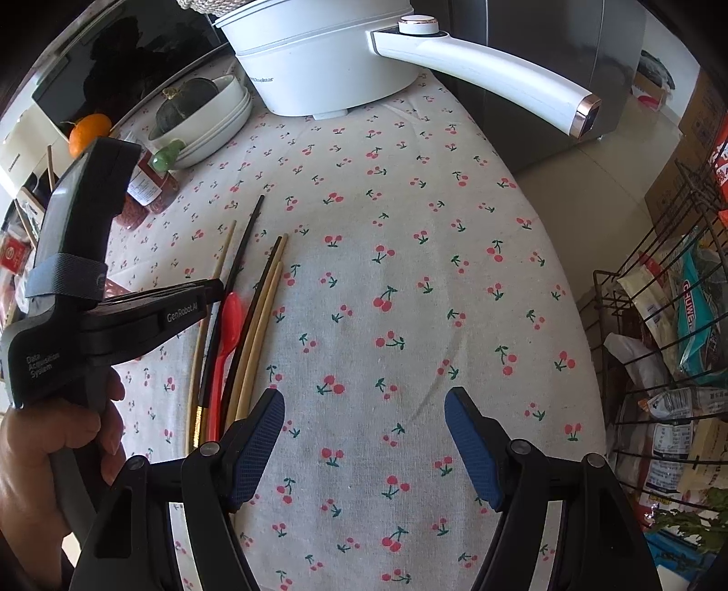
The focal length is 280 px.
Please report the distance between the lens and the spot at (x=328, y=361). That's 178 mm.
How far off is the spot at (x=271, y=212) from the spot at (x=456, y=323)? That's roughly 186 mm.
please estimate depth for the spot at (x=456, y=323) Maybe 169 mm.
depth of the spot at (x=310, y=416) Looks like 168 mm.
